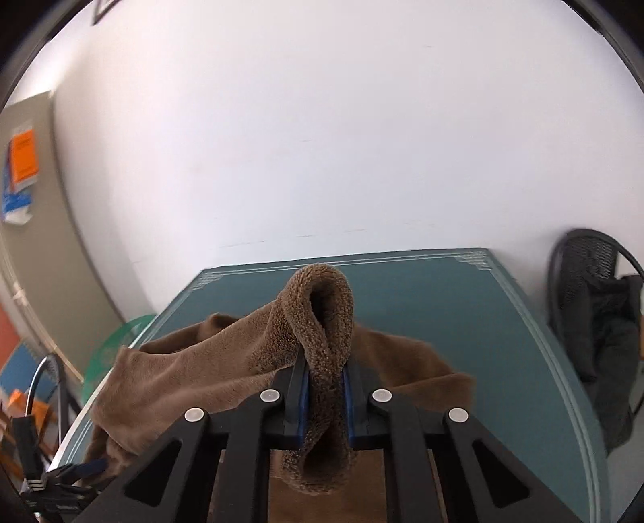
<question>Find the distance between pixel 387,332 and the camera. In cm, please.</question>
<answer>35.3</answer>
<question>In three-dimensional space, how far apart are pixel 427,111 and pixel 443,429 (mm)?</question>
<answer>540</answer>
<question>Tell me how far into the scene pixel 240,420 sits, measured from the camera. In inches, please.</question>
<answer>2.5</answer>
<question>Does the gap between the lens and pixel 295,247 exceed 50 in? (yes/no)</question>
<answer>no</answer>
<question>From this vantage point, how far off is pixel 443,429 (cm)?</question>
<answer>6.2</answer>
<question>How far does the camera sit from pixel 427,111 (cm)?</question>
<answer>39.2</answer>
